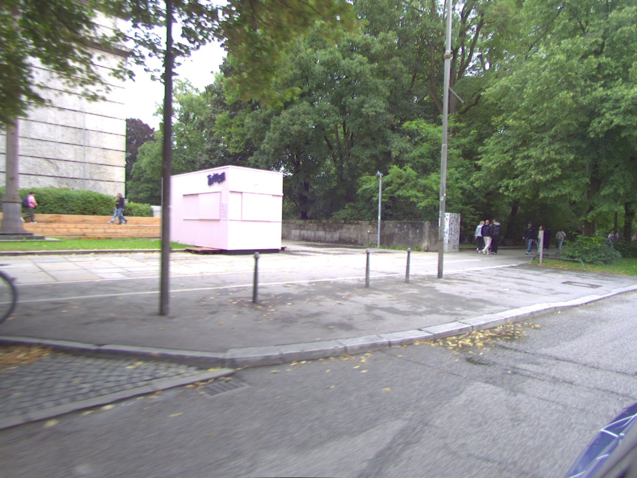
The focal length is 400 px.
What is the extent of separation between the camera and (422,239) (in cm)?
2036

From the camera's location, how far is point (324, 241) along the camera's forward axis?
2562cm

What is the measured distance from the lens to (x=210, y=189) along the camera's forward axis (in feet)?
49.5

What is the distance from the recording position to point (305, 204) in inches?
1307

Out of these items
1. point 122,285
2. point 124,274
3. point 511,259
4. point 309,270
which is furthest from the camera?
point 511,259

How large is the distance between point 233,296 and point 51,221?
17493mm

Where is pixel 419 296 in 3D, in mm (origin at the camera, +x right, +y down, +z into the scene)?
(2008, 1104, 8079)

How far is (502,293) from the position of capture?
29.4 ft

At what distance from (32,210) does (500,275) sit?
67.8ft

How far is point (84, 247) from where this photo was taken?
13.1m

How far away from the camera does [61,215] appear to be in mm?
19838

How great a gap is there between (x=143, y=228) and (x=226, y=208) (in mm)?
9190

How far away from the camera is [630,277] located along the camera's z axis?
540 inches

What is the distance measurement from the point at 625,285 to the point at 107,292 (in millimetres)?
13279

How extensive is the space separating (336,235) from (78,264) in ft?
53.9

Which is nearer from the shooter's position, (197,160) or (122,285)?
(122,285)

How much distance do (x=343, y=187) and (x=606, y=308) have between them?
65.9 feet

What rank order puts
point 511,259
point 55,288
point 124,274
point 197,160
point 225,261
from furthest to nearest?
point 197,160, point 511,259, point 225,261, point 124,274, point 55,288

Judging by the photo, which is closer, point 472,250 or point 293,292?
point 293,292

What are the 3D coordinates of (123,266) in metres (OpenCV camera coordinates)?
(-5.11, 0.69, 10.09)

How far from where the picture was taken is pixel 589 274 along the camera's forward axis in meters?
13.8

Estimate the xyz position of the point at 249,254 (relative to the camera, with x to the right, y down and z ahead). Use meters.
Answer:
(-2.57, 0.55, 14.60)

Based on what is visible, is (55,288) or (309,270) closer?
(55,288)
